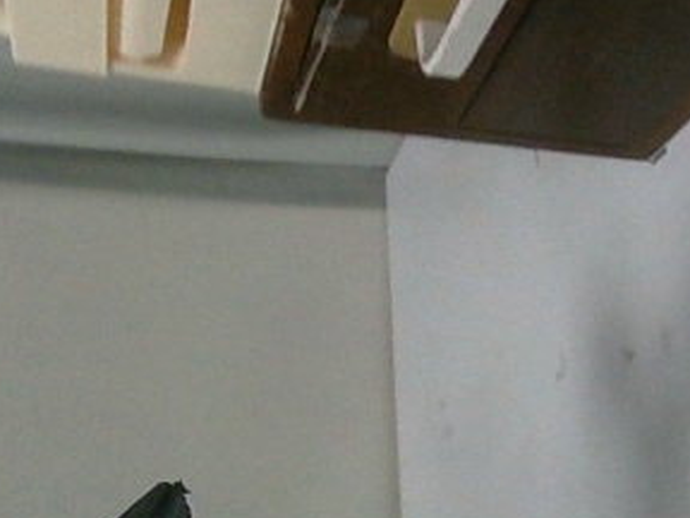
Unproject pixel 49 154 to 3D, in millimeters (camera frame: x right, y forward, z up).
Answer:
(-278, 947, 99)

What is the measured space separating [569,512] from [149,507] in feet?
1.67

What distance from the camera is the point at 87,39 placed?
400 millimetres

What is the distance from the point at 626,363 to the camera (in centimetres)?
51.5

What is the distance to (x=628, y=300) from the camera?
517 millimetres

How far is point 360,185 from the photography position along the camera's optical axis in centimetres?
100.5

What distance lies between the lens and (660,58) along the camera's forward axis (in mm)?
414

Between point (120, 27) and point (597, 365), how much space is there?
318 millimetres

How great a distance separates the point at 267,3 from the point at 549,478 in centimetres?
35.5

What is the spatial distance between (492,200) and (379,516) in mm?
320

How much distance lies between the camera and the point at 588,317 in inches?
22.16

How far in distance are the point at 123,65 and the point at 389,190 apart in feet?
1.97

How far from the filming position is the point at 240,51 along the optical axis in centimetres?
41.1

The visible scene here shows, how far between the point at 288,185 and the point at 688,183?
0.57 metres

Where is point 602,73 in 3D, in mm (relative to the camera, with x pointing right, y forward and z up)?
(116, 420, 84)

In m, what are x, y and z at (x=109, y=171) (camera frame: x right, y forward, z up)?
(-0.224, 0.952, 0.084)

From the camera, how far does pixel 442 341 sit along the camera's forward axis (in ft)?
2.64

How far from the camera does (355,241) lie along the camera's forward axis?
979 millimetres
